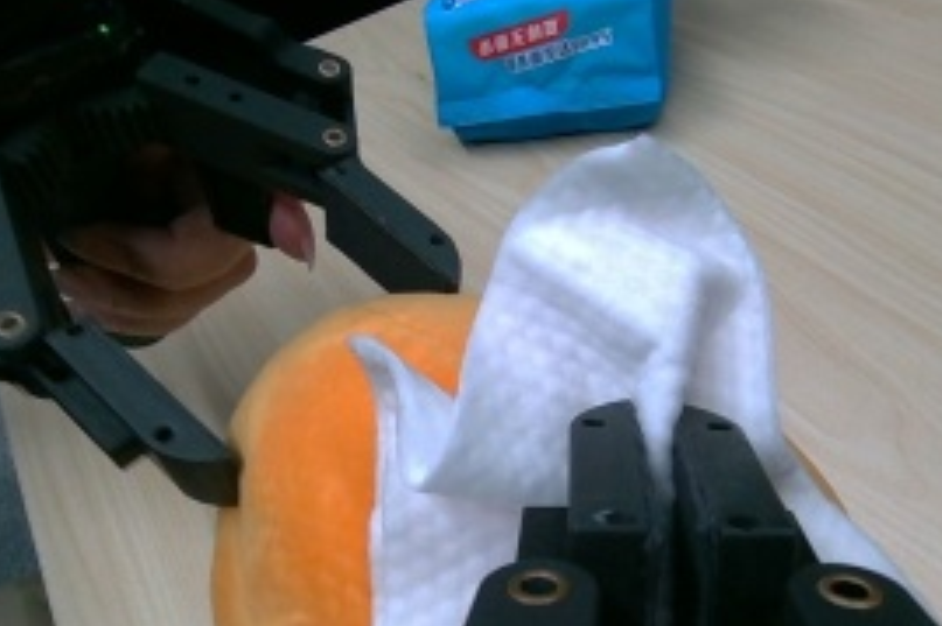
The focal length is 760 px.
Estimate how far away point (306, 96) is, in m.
0.181
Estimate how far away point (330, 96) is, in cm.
18.0
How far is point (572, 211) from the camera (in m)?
0.142
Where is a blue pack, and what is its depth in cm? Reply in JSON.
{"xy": [544, 57], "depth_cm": 35.1}
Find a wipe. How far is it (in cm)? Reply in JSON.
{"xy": [621, 316], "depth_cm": 12.5}
